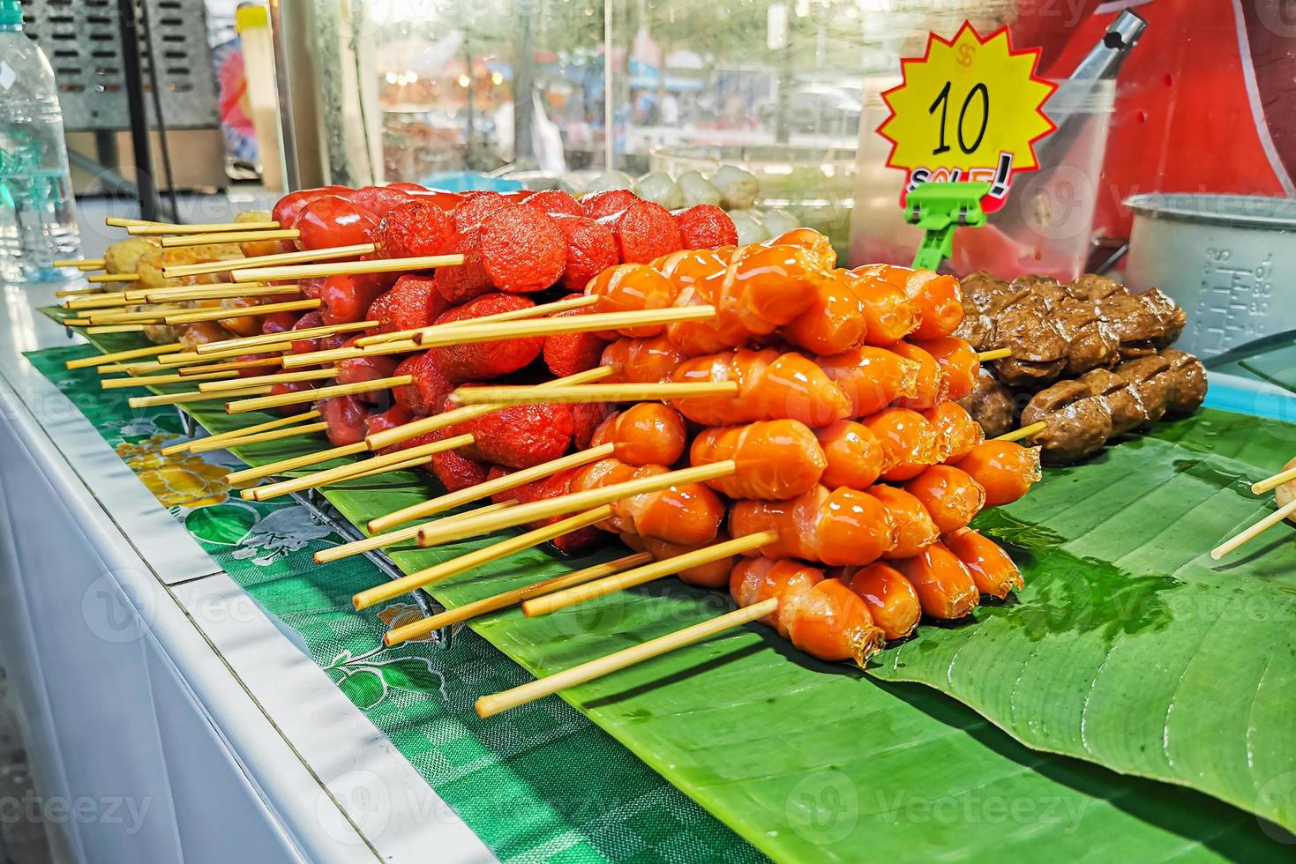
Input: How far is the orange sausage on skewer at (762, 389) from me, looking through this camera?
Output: 0.388 m
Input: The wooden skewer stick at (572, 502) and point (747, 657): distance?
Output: 0.088 m
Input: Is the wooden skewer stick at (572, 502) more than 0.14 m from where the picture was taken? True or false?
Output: true
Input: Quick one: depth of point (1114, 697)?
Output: 0.358 m
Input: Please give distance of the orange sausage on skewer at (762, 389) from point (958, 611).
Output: 0.105 m
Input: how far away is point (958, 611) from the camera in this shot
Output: 0.399 m
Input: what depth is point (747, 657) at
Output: 0.387 m
